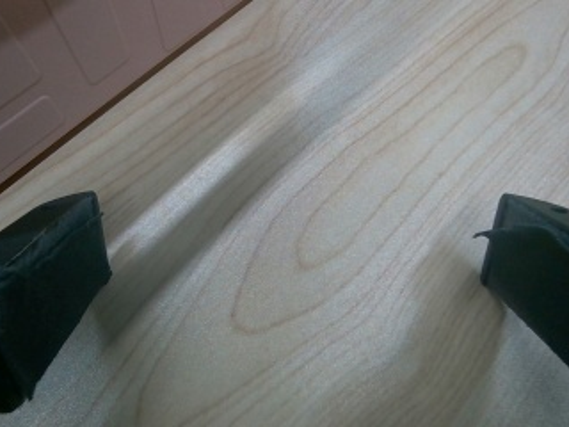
What's the camera depth reading for point 383,38?
Answer:
approx. 5.1 inches
For this image, determine the depth of point 532,386.
Answer:
approx. 3.6 inches
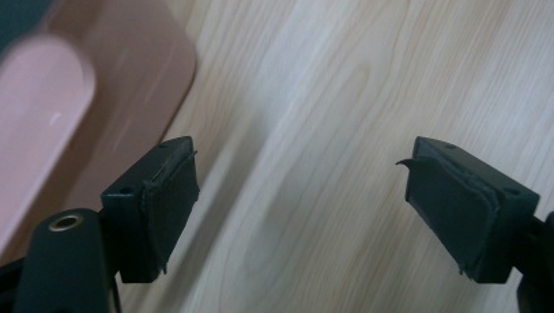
What's the camera depth reading for point 387,263?
Answer:
approx. 4.5 inches
For this image, determine the depth of point 402,76.
Answer:
approx. 5.2 inches
